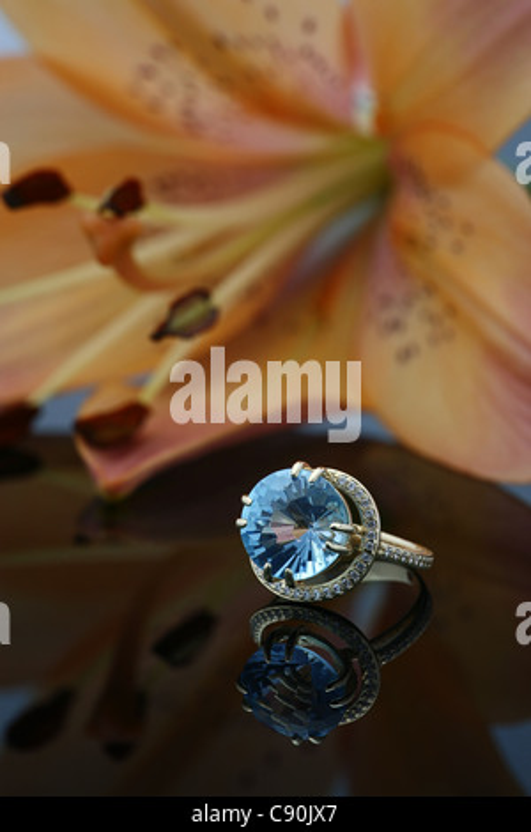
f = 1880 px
Operator: What's the depth of the round cut stone at pixel <294, 524> in this frame?
[A] 11.0 cm
[B] 21.6 cm
[C] 7.9 cm
[D] 15.5 cm
Robot: B
Operator: How long would a straight line from the round cut stone at pixel <294, 524> to the spot at pixel <222, 140> be?
[A] 11.9 cm
[B] 4.9 cm
[C] 18.6 cm
[D] 7.7 cm
Robot: D
Operator: Give the 3D distance separating the lily petal at pixel <252, 346> and the spot at pixel <484, 535>.
[A] 5.5 cm
[B] 2.8 cm
[C] 0.7 cm
[D] 1.4 cm
Robot: A
Operator: distance camera the lily petal at pixel <252, 346>
[A] 96.9 cm
[B] 26.7 cm
[C] 50.9 cm
Robot: B
Operator: What's the range from the camera to the spot at pixel <222, 140>?
[A] 50.2 cm
[B] 27.2 cm
Robot: B
Operator: Guess how far the spot at pixel <218, 553> is from the lens.
[A] 49.2 cm
[B] 10.5 cm
[C] 22.7 cm
Robot: C
